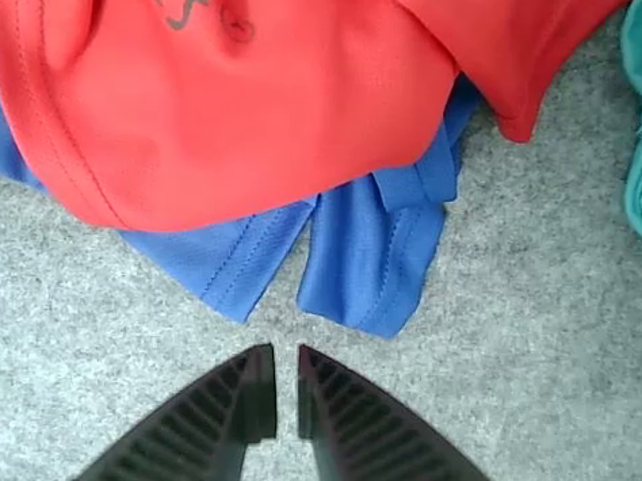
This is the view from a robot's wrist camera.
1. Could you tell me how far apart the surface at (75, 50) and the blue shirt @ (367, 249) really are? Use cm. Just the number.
11.3
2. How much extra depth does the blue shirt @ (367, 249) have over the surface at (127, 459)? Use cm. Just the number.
12.2
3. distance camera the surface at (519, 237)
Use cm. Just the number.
23.6
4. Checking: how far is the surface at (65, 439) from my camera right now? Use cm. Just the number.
26.4
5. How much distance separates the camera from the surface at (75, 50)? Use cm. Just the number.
18.8
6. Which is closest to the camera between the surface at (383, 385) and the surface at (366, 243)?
surface at (366, 243)
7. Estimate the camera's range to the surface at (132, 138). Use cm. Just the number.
18.6
